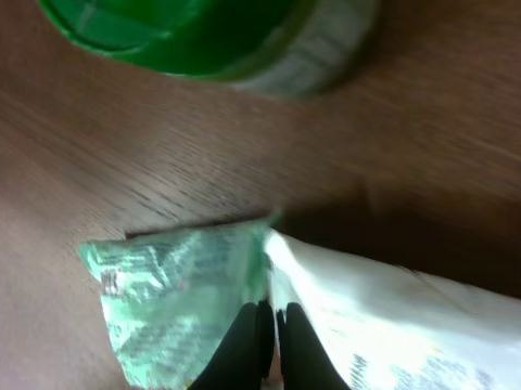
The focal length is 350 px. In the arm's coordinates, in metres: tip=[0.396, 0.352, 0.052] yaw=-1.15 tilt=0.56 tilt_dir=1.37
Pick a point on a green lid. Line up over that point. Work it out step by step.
Green lid: pixel (181, 37)
Where the gripper would land: (315, 278)
Error right in the image ≈ -0.005 m
Error up in the image ≈ 0.068 m
Image right, in the arm's axes = (cos(yaw), sin(yaw)) = (cos(-1.15), sin(-1.15)) = (0.408, -0.913)
Image up, in the arm's axes = (-sin(yaw), cos(yaw)) = (0.913, 0.408)
Move = error right · image right + error up · image up = -0.005 · (0.408, -0.913) + 0.068 · (0.913, 0.408) = (0.060, 0.032) m
Goal = tip + move = (0.396, 0.352) + (0.060, 0.032) = (0.456, 0.384) m
Length of the move = √(0.060² + 0.032²) = 0.068 m
Lined up before moving (within 0.02 m)? 0.068 ≥ 0.02, so no
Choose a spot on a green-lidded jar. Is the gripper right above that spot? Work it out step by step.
Green-lidded jar: pixel (268, 47)
Where the gripper would land: (315, 278)
Error right in the image ≈ 0.003 m
Error up in the image ≈ 0.071 m
Image right, in the arm's axes = (cos(yaw), sin(yaw)) = (cos(-1.15), sin(-1.15)) = (0.408, -0.913)
Image up, in the arm's axes = (-sin(yaw), cos(yaw)) = (0.913, 0.408)
Move = error right · image right + error up · image up = 0.003 · (0.408, -0.913) + 0.071 · (0.913, 0.408) = (0.066, 0.026) m
Goal = tip + move = (0.396, 0.352) + (0.066, 0.026) = (0.462, 0.378) m
Length of the move = √(0.066² + 0.026²) = 0.071 m
Lined up (within 0.02 m)? 0.071 ≥ 0.02, so no
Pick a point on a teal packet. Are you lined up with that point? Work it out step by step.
Teal packet: pixel (181, 276)
Where the gripper would land: (315, 278)
Error right in the image ≈ -0.065 m
Error up in the image ≈ -0.010 m
Image right, in the arm's axes = (cos(yaw), sin(yaw)) = (cos(-1.15), sin(-1.15)) = (0.408, -0.913)
Image up, in the arm's axes = (-sin(yaw), cos(yaw)) = (0.913, 0.408)
Move = error right · image right + error up · image up = -0.065 · (0.408, -0.913) + (-0.010) · (0.913, 0.408) = (-0.036, 0.055) m
Goal = tip + move = (0.396, 0.352) + (-0.036, 0.055) = (0.360, 0.407) m
Length of the move = √((-0.036)² + 0.055²) = 0.066 m
Lined up (within 0.02 m)? 0.066 ≥ 0.02, so no
